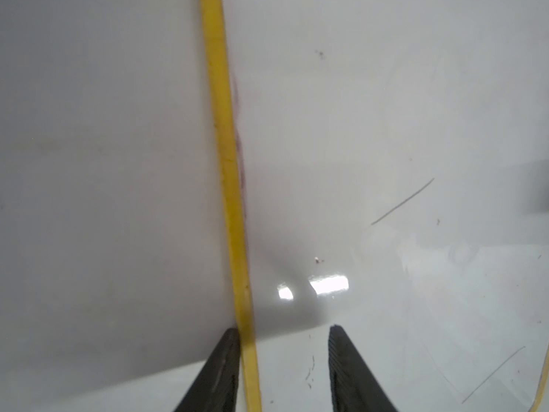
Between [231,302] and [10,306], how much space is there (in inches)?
2.44

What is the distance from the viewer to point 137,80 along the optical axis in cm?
6.8

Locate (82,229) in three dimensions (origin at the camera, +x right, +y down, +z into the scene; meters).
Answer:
(-0.055, 0.006, 0.075)

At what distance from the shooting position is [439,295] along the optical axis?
0.404 feet

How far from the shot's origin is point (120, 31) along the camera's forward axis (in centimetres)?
6.4

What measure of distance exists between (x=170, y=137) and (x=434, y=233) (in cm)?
11.3

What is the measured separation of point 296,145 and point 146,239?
0.056 metres

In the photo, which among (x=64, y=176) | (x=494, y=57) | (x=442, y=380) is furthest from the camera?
(x=442, y=380)

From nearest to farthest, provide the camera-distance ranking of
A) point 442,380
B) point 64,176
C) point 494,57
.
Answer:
point 64,176 → point 494,57 → point 442,380

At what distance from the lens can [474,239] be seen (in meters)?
0.118

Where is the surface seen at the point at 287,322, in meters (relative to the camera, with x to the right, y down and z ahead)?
(0.005, 0.044, 0.103)

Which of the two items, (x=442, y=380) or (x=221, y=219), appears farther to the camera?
(x=442, y=380)

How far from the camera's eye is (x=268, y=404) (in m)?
0.112

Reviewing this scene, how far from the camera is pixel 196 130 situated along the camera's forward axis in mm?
75

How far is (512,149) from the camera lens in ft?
0.358

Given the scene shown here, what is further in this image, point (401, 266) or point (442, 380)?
point (442, 380)

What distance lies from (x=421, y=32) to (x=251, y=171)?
0.076 meters

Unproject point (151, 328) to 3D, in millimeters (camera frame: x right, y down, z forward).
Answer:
(-42, 39, 88)

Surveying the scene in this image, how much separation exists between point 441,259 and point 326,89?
0.308 feet

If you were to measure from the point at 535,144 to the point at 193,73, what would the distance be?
0.155 meters

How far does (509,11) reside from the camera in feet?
0.302

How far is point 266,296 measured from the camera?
9.7cm

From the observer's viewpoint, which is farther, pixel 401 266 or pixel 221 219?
pixel 401 266
